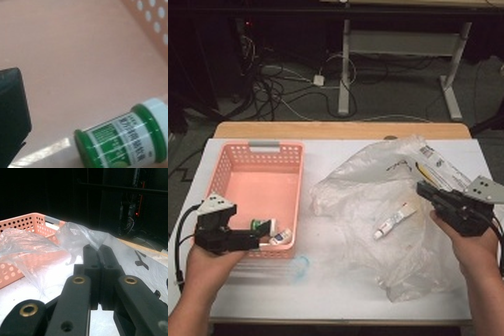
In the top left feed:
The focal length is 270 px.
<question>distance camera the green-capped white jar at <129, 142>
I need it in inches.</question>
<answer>5.7 in</answer>
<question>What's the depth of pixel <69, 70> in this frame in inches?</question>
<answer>8.6 in</answer>
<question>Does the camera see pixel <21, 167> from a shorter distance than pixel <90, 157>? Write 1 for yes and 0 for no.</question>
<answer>0</answer>
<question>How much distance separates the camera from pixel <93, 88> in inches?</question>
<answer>8.2 in</answer>
